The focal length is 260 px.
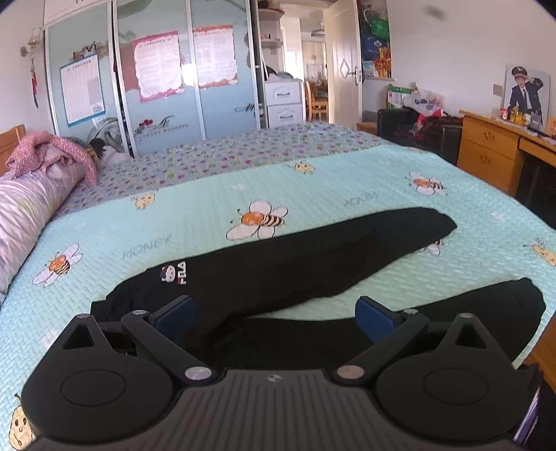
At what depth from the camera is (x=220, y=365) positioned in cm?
30.0

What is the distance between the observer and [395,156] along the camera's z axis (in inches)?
37.32

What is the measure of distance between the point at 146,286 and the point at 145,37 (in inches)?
90.34

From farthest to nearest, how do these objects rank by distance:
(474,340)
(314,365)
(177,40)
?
(177,40) > (314,365) > (474,340)

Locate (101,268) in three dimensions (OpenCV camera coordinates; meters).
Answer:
(-0.399, 0.078, 0.499)

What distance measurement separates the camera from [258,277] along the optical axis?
44.0 centimetres

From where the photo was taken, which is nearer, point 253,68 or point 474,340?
point 474,340

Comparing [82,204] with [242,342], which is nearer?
[242,342]

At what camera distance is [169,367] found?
6.0 centimetres

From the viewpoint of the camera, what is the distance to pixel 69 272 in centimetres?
48.5

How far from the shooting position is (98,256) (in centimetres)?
53.9

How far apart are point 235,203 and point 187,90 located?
185.4 centimetres

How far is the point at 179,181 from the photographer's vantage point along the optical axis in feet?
3.013

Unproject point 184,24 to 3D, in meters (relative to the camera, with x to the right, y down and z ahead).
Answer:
(-0.780, -1.848, 1.603)

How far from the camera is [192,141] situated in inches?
86.93

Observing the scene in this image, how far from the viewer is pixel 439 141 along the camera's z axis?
129.2cm

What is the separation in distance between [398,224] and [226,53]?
2.231 metres

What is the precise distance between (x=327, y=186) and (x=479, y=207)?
47.9 centimetres

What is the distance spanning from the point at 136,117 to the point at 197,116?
579mm

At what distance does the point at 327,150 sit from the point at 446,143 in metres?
0.836

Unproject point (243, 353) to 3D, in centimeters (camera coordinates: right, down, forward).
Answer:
(-3.9, 15.7, 31.5)

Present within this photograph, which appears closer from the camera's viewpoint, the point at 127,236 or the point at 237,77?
the point at 127,236

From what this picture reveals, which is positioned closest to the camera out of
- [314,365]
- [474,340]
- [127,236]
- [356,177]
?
[474,340]
